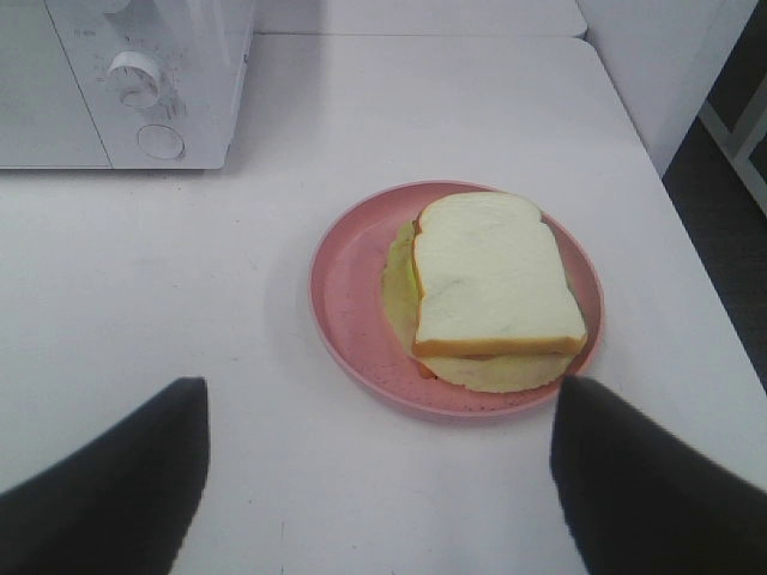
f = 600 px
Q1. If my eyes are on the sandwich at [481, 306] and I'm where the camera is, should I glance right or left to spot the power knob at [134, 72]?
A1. left

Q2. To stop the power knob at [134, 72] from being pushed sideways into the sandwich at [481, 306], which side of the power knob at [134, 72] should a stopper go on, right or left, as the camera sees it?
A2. right

